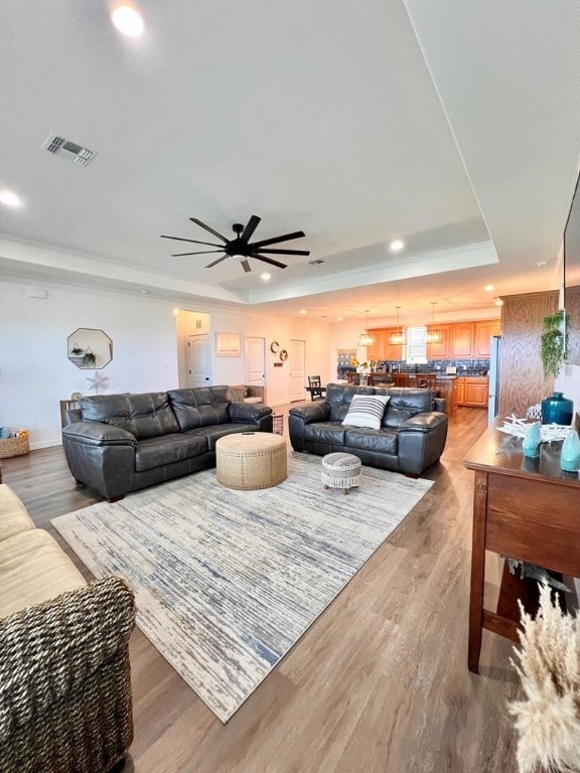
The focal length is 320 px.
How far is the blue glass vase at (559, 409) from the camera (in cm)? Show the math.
Edges: (557, 392), (557, 424)
True span ≈ 19.5 cm
Apparent span = 424 - 392 = 32 px
Depth = focal length * true span / apparent span = 320 * 19.5 / 32 = 195.0 cm
